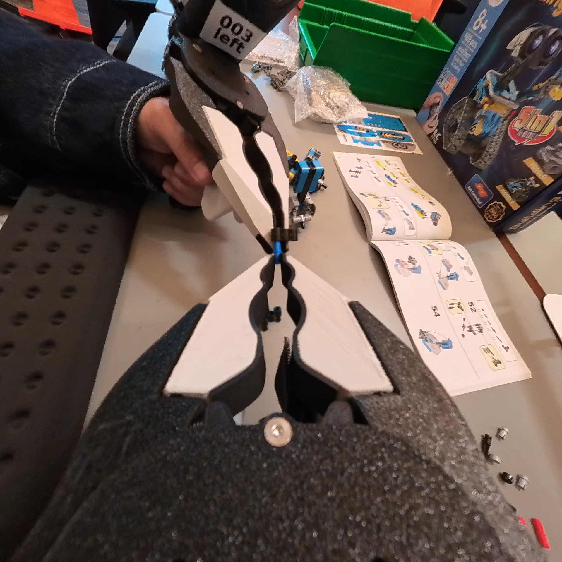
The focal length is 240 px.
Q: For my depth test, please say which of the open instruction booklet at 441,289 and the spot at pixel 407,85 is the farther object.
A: spot at pixel 407,85
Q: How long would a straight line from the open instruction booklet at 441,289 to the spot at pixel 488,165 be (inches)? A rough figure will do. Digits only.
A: 10
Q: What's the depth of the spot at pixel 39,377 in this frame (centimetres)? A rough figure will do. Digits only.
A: 16
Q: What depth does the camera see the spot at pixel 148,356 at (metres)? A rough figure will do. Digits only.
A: 0.07
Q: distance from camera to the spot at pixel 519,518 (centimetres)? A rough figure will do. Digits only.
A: 19
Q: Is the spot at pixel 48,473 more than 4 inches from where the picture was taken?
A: yes
